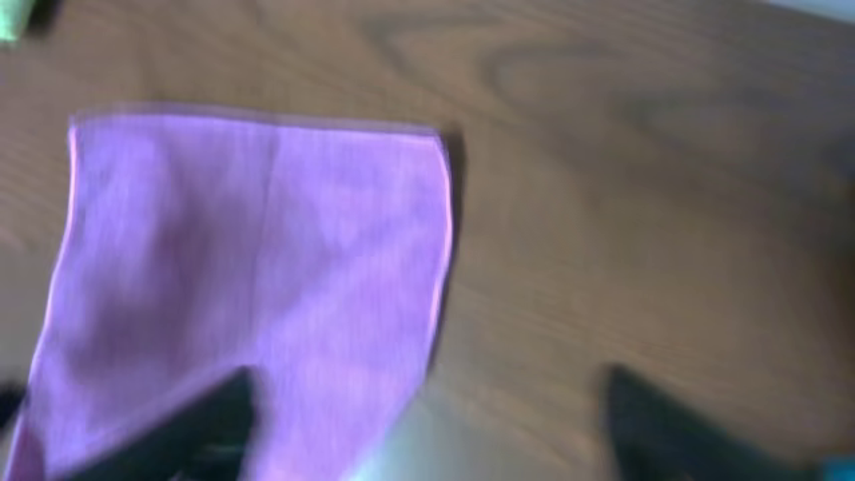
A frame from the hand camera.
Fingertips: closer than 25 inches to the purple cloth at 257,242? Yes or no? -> yes
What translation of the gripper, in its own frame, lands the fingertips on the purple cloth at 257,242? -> 4.9 inches left / 2.5 inches down / 8.5 inches forward
